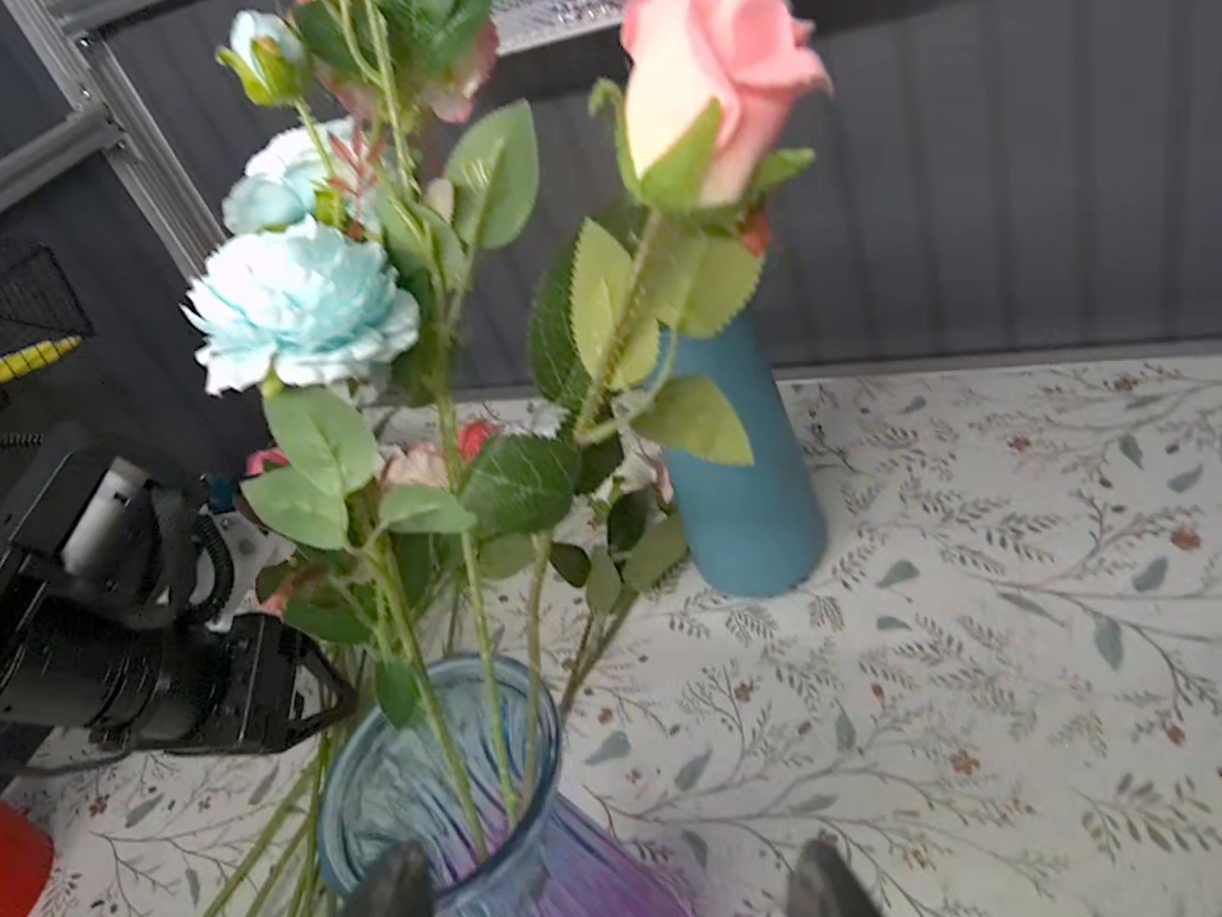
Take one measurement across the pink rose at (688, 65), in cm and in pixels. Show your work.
True size ≈ 5.1 cm
Edges: (625, 14), (778, 138)
Size in pixels = √((778 - 625)² + (138 - 14)²) = 197 px
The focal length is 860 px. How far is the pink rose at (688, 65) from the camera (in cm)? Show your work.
Depth = focal length × true size / size in pixels = 860 × 5.1 / 197 = 22.3 cm
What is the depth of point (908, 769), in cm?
49.1
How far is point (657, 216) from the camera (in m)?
0.24
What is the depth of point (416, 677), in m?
0.34
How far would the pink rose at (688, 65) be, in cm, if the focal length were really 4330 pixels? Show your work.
Depth = focal length × true size / size in pixels = 4330 × 5.1 / 197 = 112.1 cm
